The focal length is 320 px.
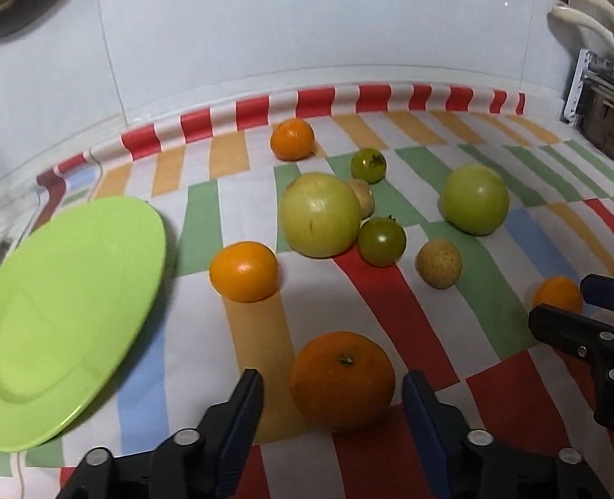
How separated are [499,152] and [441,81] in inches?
5.96

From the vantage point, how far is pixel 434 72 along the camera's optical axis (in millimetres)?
376

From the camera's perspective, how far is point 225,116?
1.115 ft

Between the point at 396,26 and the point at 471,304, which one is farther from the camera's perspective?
the point at 396,26

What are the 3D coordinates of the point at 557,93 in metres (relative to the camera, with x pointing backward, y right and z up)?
(-0.419, 0.458, 0.322)

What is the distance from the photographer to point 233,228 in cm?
22.2

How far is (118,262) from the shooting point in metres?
0.20

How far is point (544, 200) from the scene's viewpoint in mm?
236

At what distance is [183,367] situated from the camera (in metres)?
0.15

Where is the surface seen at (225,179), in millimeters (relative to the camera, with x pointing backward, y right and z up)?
(-276, -72, 64)

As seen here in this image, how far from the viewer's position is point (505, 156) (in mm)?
296

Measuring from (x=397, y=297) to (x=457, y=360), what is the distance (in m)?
0.05

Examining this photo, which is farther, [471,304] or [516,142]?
[516,142]

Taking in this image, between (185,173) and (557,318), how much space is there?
315 mm

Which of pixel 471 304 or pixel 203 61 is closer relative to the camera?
pixel 471 304

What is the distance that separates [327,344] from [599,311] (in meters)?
0.19

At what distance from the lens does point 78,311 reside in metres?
0.17
